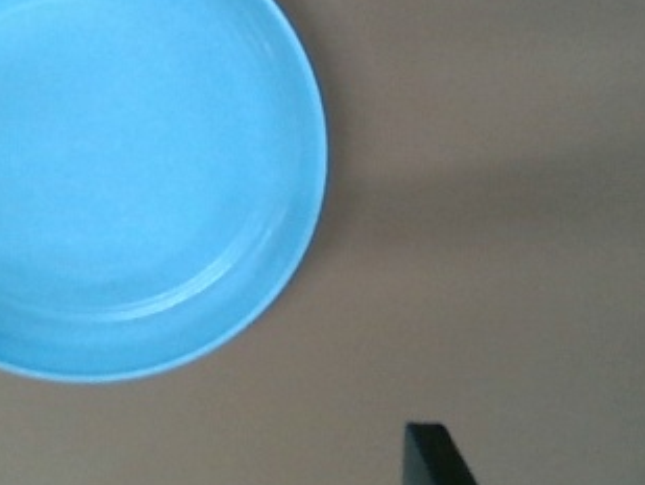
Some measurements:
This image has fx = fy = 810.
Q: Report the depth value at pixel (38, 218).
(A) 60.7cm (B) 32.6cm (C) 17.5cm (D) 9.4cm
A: B
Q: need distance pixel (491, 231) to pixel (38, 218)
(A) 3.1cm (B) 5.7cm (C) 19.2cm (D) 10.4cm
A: C
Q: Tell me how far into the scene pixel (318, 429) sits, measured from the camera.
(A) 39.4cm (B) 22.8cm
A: A
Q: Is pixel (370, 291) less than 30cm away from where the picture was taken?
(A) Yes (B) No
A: B
